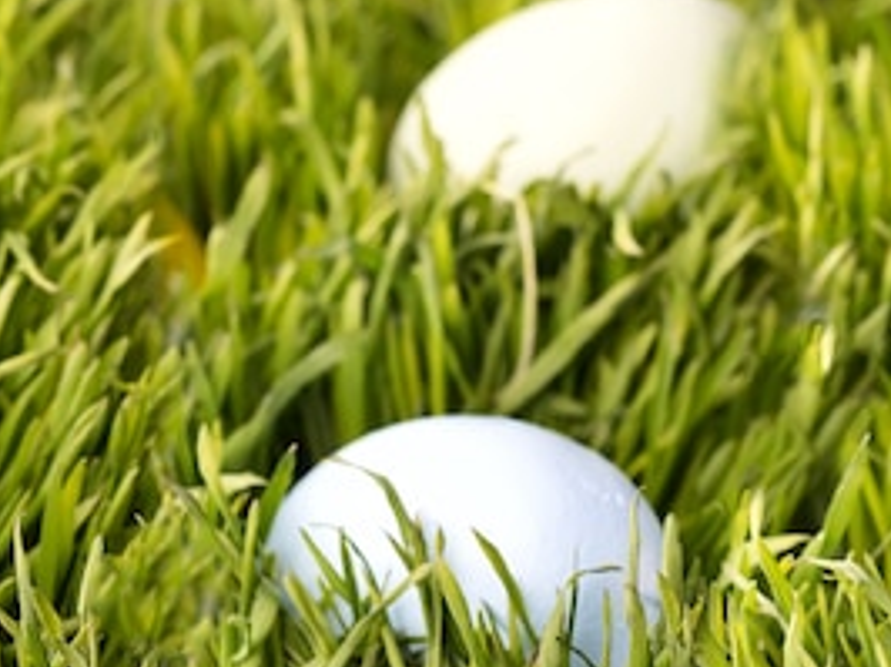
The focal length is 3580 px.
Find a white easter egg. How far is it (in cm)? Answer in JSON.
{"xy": [477, 521], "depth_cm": 44.6}
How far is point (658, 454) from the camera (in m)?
0.48
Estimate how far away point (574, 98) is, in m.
0.53
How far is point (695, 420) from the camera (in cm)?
49.2
